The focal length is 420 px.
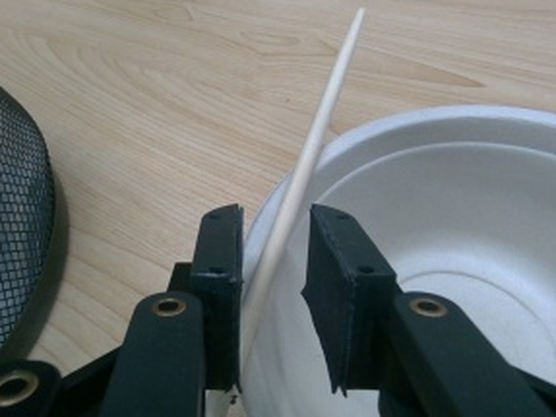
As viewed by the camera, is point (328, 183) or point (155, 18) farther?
point (155, 18)

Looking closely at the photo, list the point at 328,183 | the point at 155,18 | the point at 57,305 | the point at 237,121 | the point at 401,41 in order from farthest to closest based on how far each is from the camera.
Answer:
the point at 155,18, the point at 401,41, the point at 237,121, the point at 57,305, the point at 328,183

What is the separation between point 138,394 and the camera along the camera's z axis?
50 millimetres

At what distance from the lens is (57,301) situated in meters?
0.165

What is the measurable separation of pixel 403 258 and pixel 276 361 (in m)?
0.066

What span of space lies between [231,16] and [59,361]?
217 mm

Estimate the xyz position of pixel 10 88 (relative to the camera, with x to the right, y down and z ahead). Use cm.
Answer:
(-16.6, -7.5, 24.7)

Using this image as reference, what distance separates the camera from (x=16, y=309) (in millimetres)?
145

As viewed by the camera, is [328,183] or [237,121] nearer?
[328,183]

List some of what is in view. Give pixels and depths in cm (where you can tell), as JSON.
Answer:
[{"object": "white bowl", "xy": [506, 233], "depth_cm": 15.3}, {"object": "thin wooden stick", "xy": [303, 163]}]

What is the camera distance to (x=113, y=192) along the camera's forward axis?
0.194m

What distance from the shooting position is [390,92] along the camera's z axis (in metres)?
0.213

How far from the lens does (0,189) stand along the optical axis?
14.7 cm

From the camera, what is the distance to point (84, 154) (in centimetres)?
20.9

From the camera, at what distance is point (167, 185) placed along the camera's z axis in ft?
0.634

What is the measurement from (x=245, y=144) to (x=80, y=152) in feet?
0.285

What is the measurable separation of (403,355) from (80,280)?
0.479 ft

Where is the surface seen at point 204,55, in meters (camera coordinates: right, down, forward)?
(-0.044, -0.090, 0.244)
